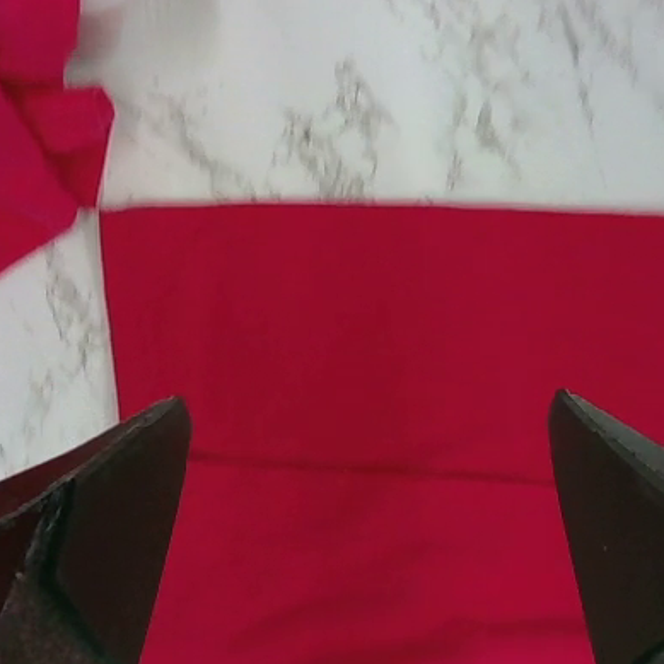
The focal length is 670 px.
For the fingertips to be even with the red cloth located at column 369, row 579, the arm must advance 4 centimeters.
